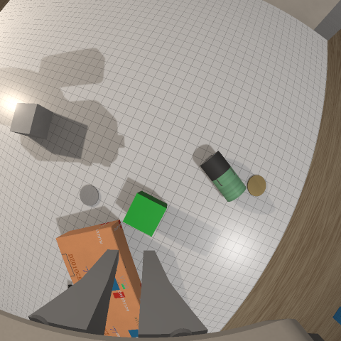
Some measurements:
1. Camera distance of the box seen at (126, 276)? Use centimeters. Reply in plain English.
Around 18cm.
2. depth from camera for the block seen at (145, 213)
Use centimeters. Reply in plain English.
Maybe 19cm.
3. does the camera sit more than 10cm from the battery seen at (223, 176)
Yes
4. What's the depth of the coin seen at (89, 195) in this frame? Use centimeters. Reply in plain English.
Its depth is about 22cm.
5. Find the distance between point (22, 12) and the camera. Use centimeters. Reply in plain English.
Maybe 23cm.
